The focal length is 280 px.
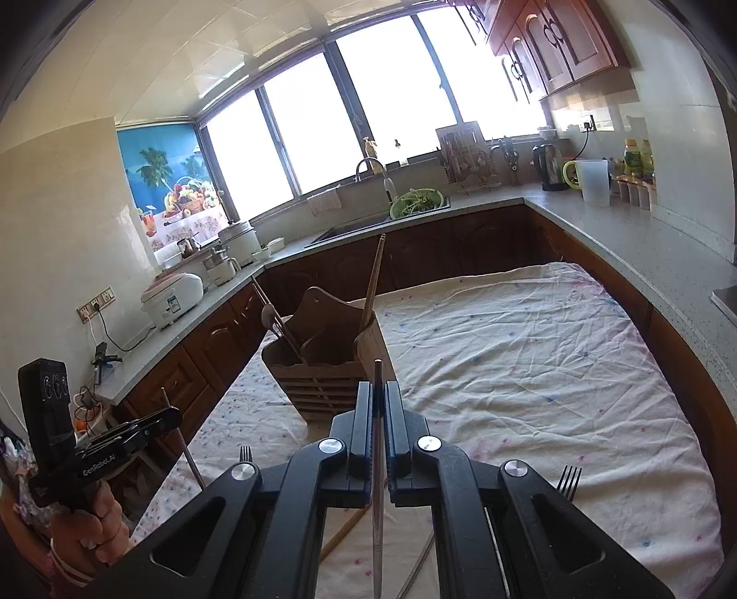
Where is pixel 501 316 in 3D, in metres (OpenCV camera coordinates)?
(0.230, 0.000, 0.480)

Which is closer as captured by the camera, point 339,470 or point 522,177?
point 339,470

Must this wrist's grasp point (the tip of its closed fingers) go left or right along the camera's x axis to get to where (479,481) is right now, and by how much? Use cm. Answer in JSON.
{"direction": "right", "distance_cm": 2.5}

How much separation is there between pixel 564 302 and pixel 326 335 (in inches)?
16.65

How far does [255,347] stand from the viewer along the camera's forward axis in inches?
55.84

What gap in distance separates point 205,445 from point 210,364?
2.722ft

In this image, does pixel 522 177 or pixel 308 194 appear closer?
pixel 522 177

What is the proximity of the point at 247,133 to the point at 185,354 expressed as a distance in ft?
6.255

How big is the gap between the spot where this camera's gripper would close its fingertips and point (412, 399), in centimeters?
27.5

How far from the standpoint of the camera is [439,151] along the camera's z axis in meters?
1.433

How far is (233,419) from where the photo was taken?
46.8 cm

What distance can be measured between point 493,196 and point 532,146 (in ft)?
1.867

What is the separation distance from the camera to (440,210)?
4.089 feet

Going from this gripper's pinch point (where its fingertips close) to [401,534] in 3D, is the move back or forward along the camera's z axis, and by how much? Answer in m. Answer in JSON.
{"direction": "forward", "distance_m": 0.092}

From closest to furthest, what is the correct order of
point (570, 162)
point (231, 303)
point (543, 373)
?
point (543, 373) → point (570, 162) → point (231, 303)

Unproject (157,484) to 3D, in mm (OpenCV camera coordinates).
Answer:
(-857, 663, 722)

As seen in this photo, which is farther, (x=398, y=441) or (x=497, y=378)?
(x=497, y=378)

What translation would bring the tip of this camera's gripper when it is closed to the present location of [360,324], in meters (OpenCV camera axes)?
(-0.018, -0.027, 0.207)

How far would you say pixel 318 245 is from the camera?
1439 mm

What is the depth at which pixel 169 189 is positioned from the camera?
156.1 cm

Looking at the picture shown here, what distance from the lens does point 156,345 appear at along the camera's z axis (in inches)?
37.82

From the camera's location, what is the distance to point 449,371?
1.343ft

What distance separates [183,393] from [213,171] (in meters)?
2.021

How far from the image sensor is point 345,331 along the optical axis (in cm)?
36.5

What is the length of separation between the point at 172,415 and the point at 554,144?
211.4 centimetres

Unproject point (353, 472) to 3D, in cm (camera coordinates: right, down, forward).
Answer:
(-0.6, 4.2, 6.8)

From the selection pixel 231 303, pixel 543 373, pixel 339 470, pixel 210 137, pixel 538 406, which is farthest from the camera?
pixel 210 137
